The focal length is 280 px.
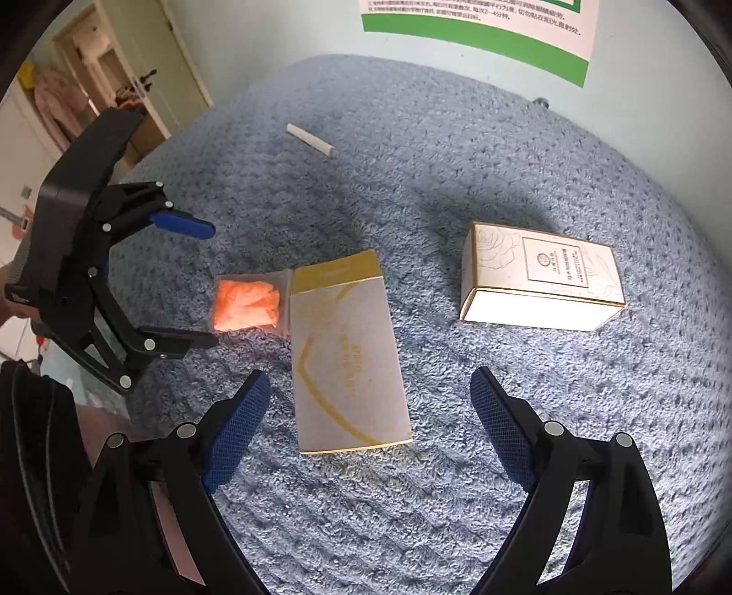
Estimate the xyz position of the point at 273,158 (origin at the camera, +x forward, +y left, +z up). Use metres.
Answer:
(0.292, 0.115, 0.168)

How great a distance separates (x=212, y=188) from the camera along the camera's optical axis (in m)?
0.289

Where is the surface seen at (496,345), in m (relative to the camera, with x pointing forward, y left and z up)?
(0.166, -0.081, -0.030)

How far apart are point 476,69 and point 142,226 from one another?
52.9cm

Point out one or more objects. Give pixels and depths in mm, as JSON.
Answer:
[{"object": "smaller box", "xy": [541, 279], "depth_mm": 133}, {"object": "paper stick", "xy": [311, 140], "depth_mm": 290}, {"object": "long box", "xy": [347, 354], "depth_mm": 143}]

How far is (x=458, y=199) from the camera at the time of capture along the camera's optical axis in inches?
8.89

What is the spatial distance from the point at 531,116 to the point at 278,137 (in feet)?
1.163

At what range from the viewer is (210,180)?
0.983 ft

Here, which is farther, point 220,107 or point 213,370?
point 220,107

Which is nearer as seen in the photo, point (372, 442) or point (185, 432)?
point (185, 432)

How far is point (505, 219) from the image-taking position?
209 mm

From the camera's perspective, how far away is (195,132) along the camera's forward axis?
1.338 feet

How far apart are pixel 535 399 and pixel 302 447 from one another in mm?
141

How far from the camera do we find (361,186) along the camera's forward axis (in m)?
0.246

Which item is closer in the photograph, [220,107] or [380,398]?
[380,398]

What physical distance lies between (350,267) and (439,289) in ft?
0.212

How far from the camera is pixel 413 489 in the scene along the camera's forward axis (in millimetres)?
135

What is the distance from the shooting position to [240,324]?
183 millimetres
